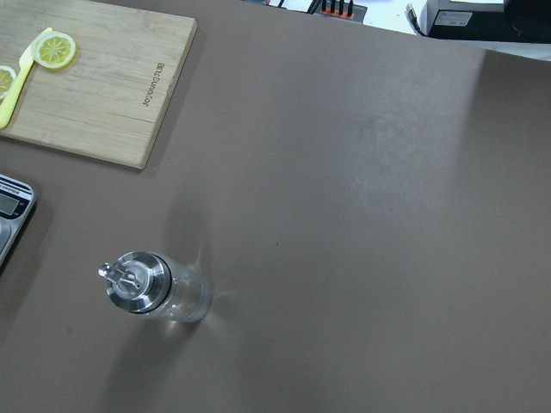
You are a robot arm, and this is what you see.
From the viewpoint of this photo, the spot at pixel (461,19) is 627mm away.
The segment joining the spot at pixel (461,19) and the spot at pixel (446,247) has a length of 383mm.
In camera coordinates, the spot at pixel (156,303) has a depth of 340mm.
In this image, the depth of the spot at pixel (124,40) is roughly 586mm.
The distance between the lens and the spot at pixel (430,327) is 460mm.
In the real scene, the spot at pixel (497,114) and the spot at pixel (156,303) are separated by 479mm, point to point.
